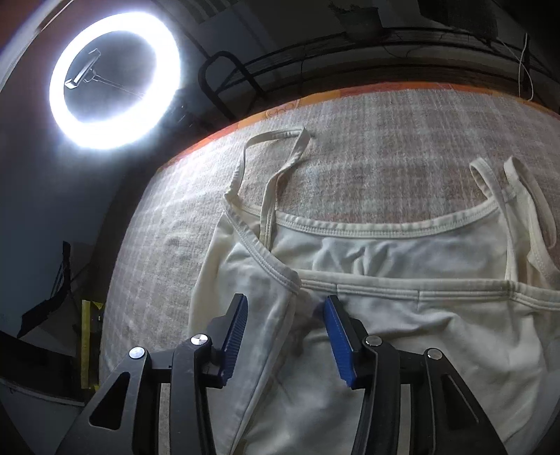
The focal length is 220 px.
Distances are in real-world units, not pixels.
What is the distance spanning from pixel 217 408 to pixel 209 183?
226mm

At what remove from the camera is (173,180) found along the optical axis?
0.307 meters

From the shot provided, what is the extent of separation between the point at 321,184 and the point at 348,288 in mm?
79

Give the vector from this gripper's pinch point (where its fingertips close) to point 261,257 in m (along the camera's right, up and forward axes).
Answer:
(-0.014, 0.026, 0.005)

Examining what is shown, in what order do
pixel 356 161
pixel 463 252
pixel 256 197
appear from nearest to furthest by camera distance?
pixel 463 252 < pixel 356 161 < pixel 256 197

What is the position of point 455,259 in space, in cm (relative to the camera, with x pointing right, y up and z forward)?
(9.5, -1.0, 8.9)

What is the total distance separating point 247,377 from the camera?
118 millimetres

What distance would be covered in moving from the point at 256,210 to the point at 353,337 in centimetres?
12.6

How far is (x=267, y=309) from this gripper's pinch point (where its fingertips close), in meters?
0.011

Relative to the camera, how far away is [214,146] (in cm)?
27.5

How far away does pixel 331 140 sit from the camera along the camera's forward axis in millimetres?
168

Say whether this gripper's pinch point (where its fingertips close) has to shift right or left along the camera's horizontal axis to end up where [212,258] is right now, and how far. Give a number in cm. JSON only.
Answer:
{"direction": "left", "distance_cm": 5.6}

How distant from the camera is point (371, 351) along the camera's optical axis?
6.7 centimetres

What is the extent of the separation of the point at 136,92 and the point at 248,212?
1.011 ft

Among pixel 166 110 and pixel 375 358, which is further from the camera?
pixel 166 110

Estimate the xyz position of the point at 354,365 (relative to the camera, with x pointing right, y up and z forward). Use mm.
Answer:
(26, -45, 65)

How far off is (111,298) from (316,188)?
43.4 cm

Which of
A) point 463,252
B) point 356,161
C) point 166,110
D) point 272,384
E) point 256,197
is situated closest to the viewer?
point 463,252

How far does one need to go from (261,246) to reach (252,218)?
4.0cm

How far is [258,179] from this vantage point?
18.9 cm

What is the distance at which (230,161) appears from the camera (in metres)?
0.231

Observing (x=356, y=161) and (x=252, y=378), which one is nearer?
(x=252, y=378)

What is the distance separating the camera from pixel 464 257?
8.6 cm

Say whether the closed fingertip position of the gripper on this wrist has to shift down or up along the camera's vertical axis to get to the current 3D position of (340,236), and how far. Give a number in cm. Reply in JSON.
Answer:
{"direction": "up", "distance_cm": 3.9}

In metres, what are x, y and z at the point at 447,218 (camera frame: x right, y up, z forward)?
(0.097, 0.014, 0.099)

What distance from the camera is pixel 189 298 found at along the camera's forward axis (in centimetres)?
17.5
